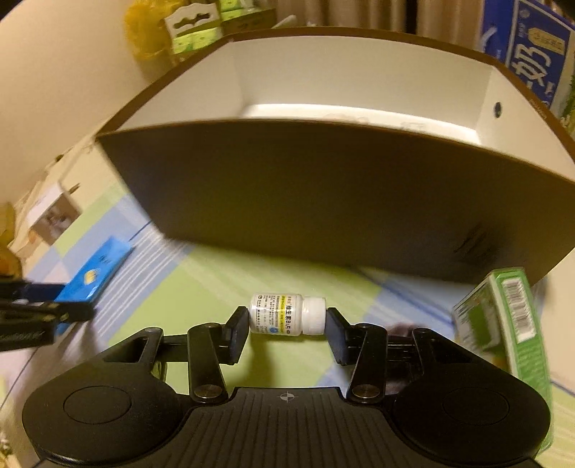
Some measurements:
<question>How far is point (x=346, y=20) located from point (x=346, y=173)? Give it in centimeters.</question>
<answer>~156.6 cm</answer>
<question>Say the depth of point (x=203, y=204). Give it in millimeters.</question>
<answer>It's roughly 172 mm from the lens.</answer>
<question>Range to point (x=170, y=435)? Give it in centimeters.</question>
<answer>Approximately 4.1 cm.</answer>
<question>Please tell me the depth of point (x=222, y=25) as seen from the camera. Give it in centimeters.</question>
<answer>Roughly 73.0 cm.</answer>
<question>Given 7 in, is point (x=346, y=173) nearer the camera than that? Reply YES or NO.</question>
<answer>YES</answer>
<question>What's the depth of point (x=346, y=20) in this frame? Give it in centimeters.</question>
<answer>105.5 cm or so.</answer>
